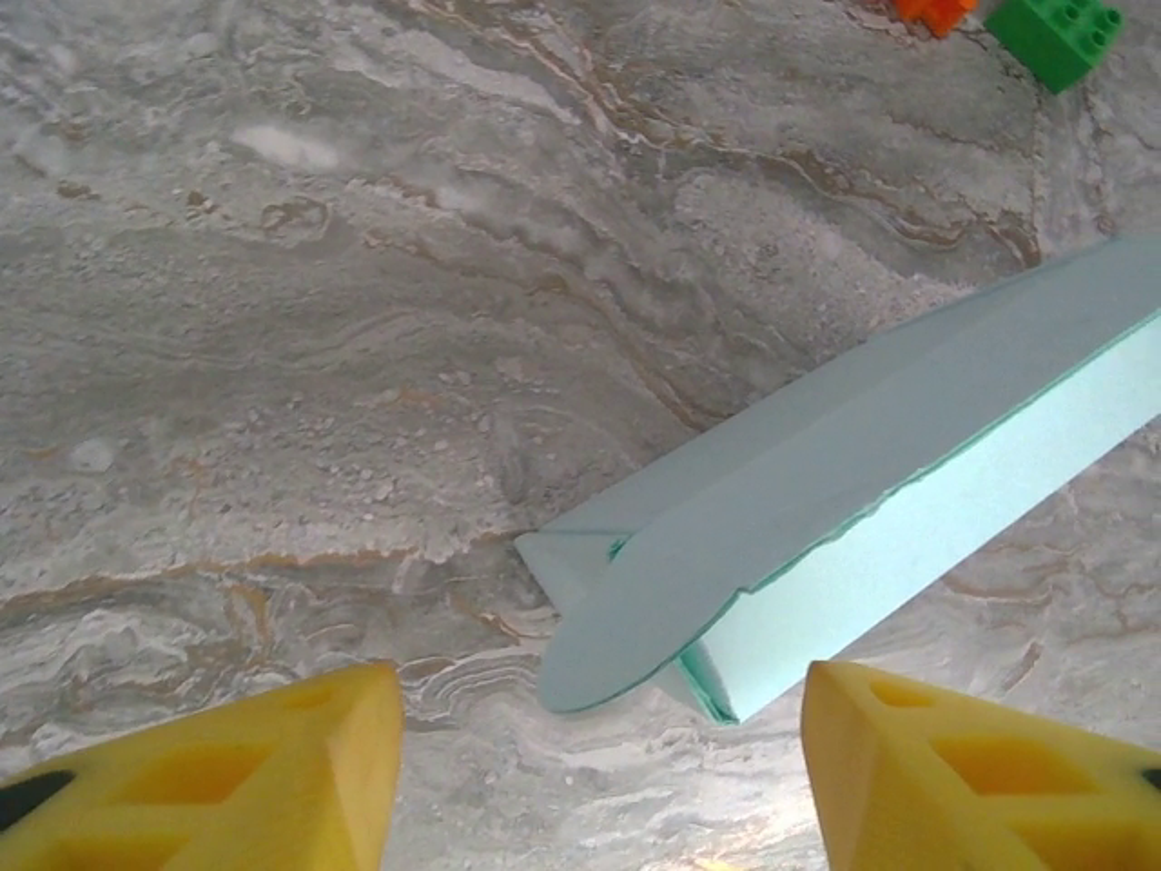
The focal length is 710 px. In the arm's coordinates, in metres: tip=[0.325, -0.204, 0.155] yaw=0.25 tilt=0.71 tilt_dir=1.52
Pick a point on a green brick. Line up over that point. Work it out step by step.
Green brick: pixel (1058, 37)
Going straight down, the gripper lands at: (569, 687)
Offset right in the picture ≈ 0.233 m
Offset up in the picture ≈ 0.250 m
Picture right, in the arm's axes = (cos(yaw), sin(yaw)) = (cos(0.25), sin(0.25)) = (0.969, 0.247)
Picture up, in the arm's axes = (-sin(yaw), cos(yaw)) = (-0.247, 0.969)
Move = offset right * picture right + offset up * picture up = 0.233 * (0.969, 0.247) + 0.250 * (-0.247, 0.969) = (0.164, 0.300) m
Target = tip + move = (0.325, -0.204) + (0.164, 0.300) = (0.489, 0.096) m
Distance to move = sqrt(0.164^2 + 0.300^2) = 0.342 m
Lined up to begin with (within 0.02 m)? 0.342 >= 0.02, so no
